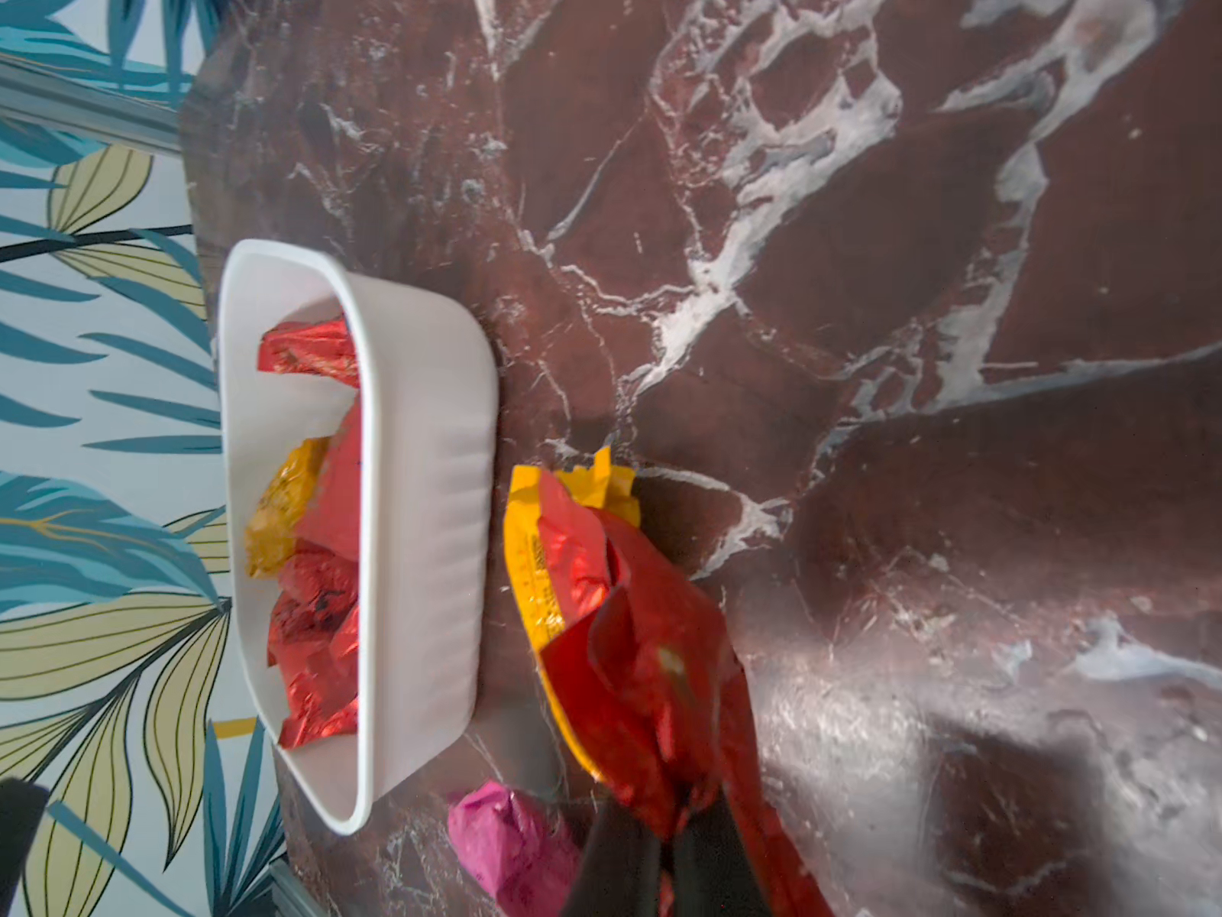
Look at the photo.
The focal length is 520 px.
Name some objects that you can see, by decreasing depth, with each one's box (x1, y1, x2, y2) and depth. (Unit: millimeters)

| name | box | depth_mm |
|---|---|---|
| yellow candy wrapper | [245, 437, 330, 578] | 258 |
| white plastic container | [218, 240, 498, 834] | 198 |
| yellow candy wrapper | [504, 448, 640, 781] | 162 |

